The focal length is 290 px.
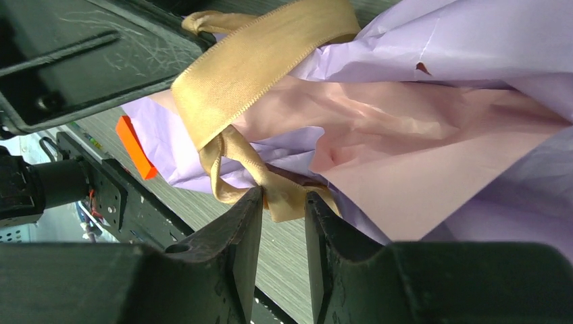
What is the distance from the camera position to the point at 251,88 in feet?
0.367

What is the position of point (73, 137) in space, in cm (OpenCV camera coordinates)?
(-33.2, -4.0, 44.8)

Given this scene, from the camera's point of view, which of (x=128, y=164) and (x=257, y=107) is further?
(x=128, y=164)

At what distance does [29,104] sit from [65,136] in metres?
0.412

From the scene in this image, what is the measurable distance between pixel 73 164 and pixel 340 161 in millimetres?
423

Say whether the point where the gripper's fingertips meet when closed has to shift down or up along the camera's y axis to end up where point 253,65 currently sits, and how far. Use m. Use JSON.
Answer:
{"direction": "up", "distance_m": 0.054}

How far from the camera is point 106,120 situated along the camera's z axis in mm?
382

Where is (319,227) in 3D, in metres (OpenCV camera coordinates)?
(0.010, 0.021, 0.094)

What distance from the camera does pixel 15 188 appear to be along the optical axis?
0.339 meters

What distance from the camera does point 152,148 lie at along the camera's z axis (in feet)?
0.861

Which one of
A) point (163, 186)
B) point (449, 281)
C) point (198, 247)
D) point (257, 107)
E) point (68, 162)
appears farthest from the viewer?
point (68, 162)

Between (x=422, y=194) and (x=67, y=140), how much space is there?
20.27 inches

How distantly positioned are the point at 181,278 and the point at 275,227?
0.676 feet

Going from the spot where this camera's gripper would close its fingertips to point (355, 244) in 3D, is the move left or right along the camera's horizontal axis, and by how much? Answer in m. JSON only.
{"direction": "right", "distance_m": 0.021}

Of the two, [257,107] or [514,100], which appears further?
[257,107]

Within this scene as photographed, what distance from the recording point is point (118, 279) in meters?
0.032

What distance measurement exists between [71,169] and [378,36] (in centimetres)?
45.0

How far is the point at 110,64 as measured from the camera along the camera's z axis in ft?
0.378

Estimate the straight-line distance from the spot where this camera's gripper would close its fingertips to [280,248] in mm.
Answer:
115

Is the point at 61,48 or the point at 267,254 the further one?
the point at 267,254

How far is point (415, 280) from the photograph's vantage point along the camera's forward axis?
32mm

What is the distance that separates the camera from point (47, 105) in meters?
0.121

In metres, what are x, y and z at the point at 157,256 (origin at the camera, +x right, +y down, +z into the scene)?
(-0.018, 0.013, 0.040)

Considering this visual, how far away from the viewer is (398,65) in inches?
3.91

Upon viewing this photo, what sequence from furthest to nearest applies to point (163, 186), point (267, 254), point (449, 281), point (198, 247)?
1. point (163, 186)
2. point (267, 254)
3. point (198, 247)
4. point (449, 281)

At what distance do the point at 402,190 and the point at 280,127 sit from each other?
6.9 cm

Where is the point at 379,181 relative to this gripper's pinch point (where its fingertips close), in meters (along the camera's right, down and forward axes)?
(0.041, -0.009, -0.027)
